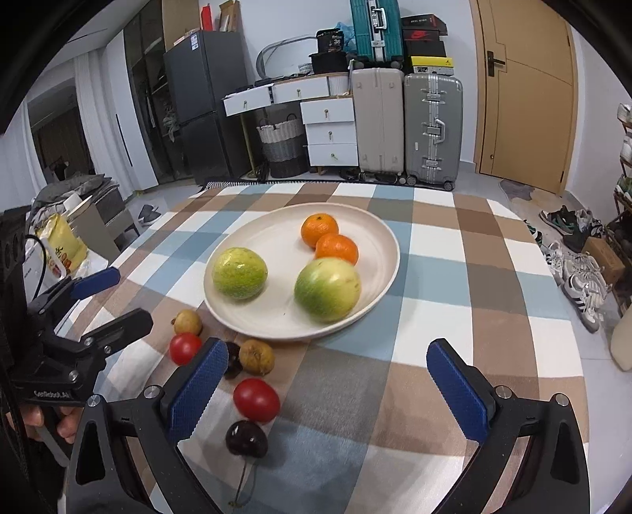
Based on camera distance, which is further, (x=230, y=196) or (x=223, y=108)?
(x=223, y=108)

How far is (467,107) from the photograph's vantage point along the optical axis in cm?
125.9

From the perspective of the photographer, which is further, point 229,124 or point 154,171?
point 154,171

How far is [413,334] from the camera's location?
0.594 ft

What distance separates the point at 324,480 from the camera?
0.355 ft

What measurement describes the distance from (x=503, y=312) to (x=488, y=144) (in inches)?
76.06

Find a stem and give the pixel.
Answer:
(242, 478)

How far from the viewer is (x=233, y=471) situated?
0.112 m

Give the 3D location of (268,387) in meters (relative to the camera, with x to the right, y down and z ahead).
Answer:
(-0.038, 0.073, 0.141)

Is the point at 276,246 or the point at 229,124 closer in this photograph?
the point at 276,246

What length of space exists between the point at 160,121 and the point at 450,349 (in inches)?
111.68

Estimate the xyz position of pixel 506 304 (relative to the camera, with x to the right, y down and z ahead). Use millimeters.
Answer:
(171, 29, 185)

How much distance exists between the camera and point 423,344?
173 millimetres

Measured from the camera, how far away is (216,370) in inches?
3.76

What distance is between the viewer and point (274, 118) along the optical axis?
1788 millimetres

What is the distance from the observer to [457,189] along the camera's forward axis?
136.0cm

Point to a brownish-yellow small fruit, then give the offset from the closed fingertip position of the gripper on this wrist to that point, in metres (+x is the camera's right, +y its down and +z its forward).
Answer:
(256, 356), offset (-0.050, 0.021, 0.027)

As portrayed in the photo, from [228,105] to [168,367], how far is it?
6.072 ft

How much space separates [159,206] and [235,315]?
2.430m
